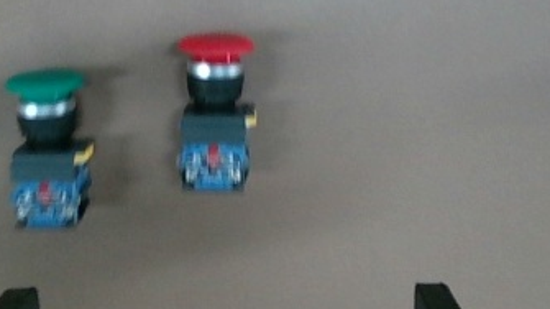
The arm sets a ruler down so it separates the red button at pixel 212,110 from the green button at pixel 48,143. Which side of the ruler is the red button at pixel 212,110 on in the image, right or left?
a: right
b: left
a: right
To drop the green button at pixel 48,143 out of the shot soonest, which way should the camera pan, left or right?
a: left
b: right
b: right
